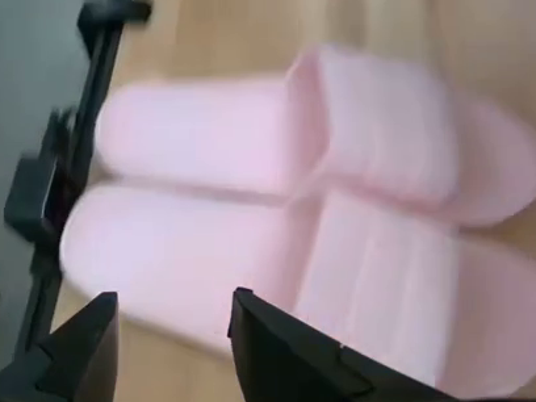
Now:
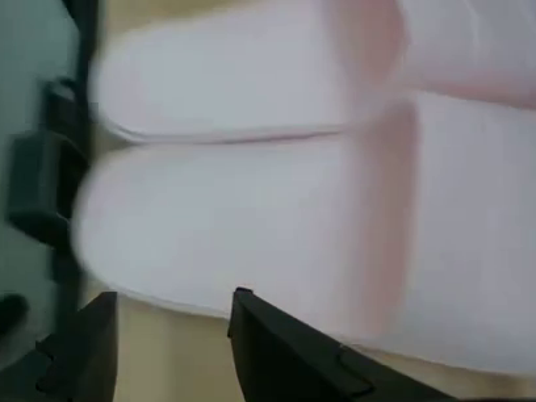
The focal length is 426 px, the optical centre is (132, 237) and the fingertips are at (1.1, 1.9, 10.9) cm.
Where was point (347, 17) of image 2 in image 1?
[297, 115]
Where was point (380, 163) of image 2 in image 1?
[297, 232]
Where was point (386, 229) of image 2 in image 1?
[291, 282]
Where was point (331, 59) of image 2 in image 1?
[280, 144]
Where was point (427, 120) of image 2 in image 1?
[330, 208]
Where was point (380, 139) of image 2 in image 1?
[300, 214]
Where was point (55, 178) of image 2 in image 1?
[47, 192]
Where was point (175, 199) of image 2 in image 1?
[145, 228]
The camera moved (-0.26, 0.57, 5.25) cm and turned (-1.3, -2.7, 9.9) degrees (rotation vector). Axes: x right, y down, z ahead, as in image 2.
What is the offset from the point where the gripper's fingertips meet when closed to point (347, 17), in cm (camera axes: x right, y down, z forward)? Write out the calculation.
Same point in image 1: (297, 115)
Lens distortion: small
Corrected for the turn = (297, 115) rotated by (1.3, 2.7, -9.9) degrees = (297, 73)
Parallax in y = 73 - 17 = 56 px
Pixels from centre = 73 - 237 = -164 px
Depth = (focal length × move down - pixels from centre × move ahead) / parallax = (426 × 0.57 - (-164) × 5.25) / 56 = (242.82 - (-861)) / 56 = 1103.82 / 56 = 19.7 cm
Right of the camera = (x - centre x) × depth / focal length = (347 - 132) × 19.7 / 426 = 9.9 cm
Down from the camera = (y - centre y) × depth / focal length = (17 - 237) × 19.7 / 426 = -10.2 cm
From the fingertips = (right, down, depth) - fingertips = (9.9, -10.2, 19.7) - (1.1, 1.9, 10.9) = (8.8, -12.1, 8.8) cm
Between the fingers? no
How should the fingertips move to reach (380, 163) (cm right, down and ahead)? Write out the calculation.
Same point in image 1: (297, 232)
Lens distortion: small
Corrected for the turn = (297, 232) rotated by (1.3, 2.7, -9.9) degrees = (316, 192)
Parallax in x = 316 - 380 = -64 px
Pixels from centre = 316 - 132 = 184 px
Depth = (focal length × move right - pixels from centre × move ahead) / parallax = (426 × (-0.26) - 184 × 5.25) / (-64) = (-110.76 - 966) / (-64) = -1076.76 / (-64) = 16.8 cm
Right of the camera ≈ 9.9 cm
Down from the camera ≈ -2.9 cm
From the fingertips = (right, down, depth) - fingertips = (9.9, -2.9, 16.8) - (1.1, 1.9, 10.9) = (8.8, -4.8, 5.9) cm
Between the fingers? no
